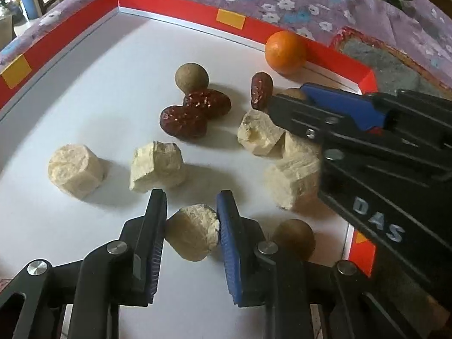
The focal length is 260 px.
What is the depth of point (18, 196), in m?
0.134
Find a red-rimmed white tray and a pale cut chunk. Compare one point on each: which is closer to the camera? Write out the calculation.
Red-rimmed white tray: at (31, 96), depth ≈ 17.9 cm
Pale cut chunk: at (191, 233), depth ≈ 11.1 cm
Comparison: 11.1 < 17.9
Answer: pale cut chunk
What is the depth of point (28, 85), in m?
0.183
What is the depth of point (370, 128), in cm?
12.1
